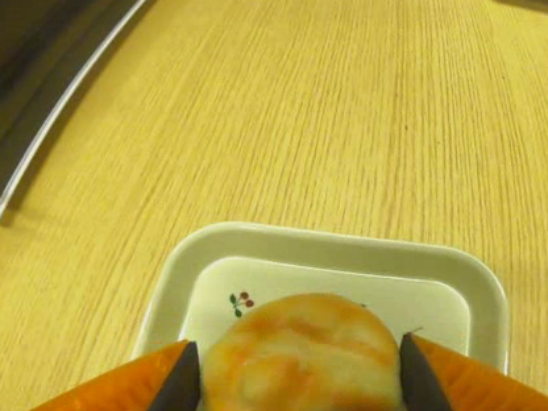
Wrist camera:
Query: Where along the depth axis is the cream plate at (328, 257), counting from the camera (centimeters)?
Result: Around 19 centimeters
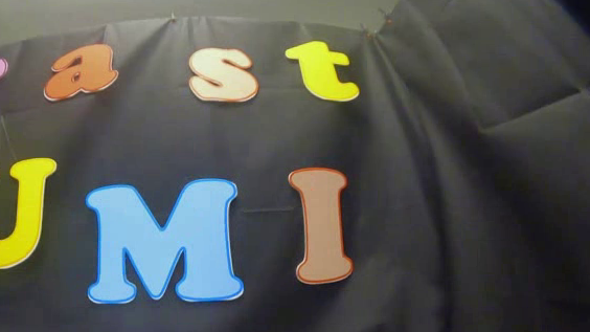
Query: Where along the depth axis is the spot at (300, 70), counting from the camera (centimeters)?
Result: Around 99 centimeters
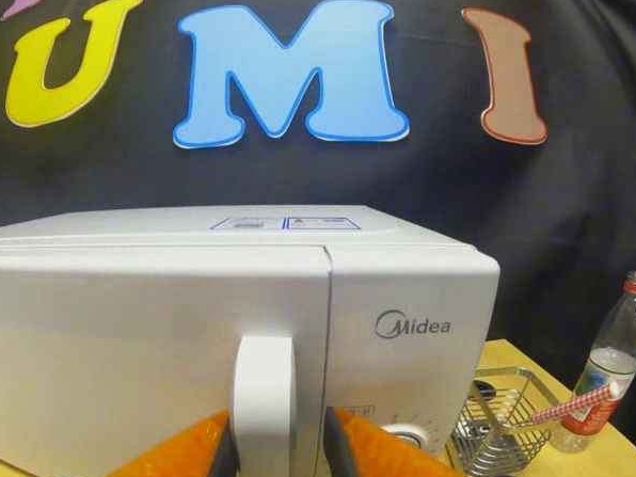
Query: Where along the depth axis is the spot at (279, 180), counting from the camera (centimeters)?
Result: Around 50 centimeters
